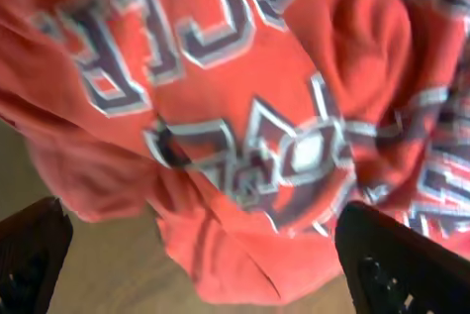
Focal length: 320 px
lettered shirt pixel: (234, 86)
